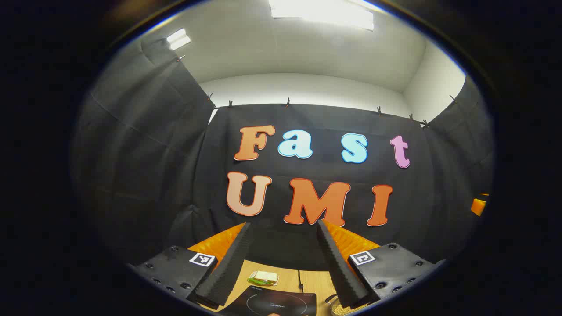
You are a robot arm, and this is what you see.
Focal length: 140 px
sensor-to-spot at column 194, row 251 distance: 68 mm
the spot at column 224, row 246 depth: 85 mm
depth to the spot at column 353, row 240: 83 mm
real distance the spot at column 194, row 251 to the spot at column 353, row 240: 126 mm
